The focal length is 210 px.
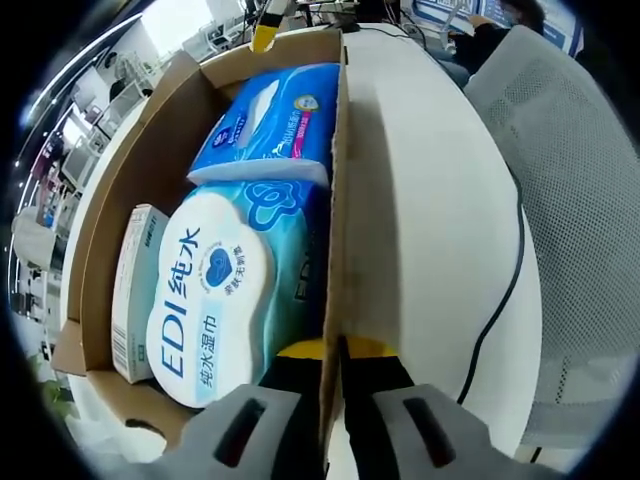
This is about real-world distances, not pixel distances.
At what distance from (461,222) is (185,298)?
0.571 feet

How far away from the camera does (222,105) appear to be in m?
0.178

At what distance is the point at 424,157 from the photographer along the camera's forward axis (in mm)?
154

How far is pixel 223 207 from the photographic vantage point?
0.089m

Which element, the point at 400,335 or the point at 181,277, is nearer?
the point at 181,277

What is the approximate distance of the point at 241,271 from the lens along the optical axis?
3.04 inches

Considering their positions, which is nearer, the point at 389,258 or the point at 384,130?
the point at 389,258

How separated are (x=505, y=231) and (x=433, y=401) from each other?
0.144m

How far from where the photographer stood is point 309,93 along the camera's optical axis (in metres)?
0.115

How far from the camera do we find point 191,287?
7.7 cm

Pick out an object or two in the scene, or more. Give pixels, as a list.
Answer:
- shoe box (338, 180)

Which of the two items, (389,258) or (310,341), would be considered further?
(389,258)

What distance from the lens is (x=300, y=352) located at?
8.1cm

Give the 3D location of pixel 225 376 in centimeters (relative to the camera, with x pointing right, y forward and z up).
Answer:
(-4.3, 6.5, -5.4)

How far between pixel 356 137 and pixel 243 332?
169 mm

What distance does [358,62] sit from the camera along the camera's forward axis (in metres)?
0.226

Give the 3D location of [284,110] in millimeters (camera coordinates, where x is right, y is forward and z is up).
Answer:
(-29, 110, 82)

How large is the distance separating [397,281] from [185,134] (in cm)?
21.5
